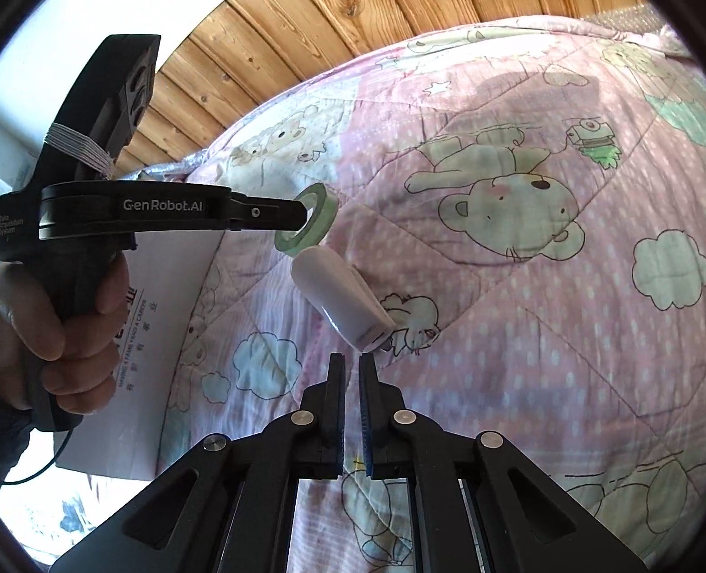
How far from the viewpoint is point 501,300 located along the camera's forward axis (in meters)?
0.121

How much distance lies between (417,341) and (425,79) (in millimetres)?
263

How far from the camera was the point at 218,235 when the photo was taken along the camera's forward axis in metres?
0.281

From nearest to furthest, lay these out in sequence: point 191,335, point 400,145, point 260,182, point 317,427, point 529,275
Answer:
point 317,427 → point 529,275 → point 400,145 → point 191,335 → point 260,182

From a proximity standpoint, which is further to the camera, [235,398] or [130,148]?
[130,148]

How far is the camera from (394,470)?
0.065m

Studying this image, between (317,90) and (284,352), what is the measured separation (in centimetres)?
34.8

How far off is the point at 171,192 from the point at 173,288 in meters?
0.198

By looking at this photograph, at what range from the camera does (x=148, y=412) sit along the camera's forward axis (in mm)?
207

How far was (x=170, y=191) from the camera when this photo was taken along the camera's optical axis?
7.9cm

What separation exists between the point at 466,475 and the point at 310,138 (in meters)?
0.315

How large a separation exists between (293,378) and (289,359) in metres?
0.013

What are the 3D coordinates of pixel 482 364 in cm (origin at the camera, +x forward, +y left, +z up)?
(11.4, -5.8, -3.5)

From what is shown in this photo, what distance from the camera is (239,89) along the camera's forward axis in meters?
0.351

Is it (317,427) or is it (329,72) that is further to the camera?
(329,72)

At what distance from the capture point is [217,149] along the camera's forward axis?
1.459ft

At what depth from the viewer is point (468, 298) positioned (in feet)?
0.427

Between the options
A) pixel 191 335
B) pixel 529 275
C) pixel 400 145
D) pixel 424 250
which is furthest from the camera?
pixel 191 335

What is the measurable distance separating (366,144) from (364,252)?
112 mm

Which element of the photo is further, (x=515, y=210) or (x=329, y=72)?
(x=329, y=72)

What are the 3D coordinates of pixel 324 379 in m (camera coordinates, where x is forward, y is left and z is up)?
(0.152, 0.016, -0.052)

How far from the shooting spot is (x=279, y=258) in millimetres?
216

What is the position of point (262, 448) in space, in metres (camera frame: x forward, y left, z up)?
(0.063, 0.023, -0.043)
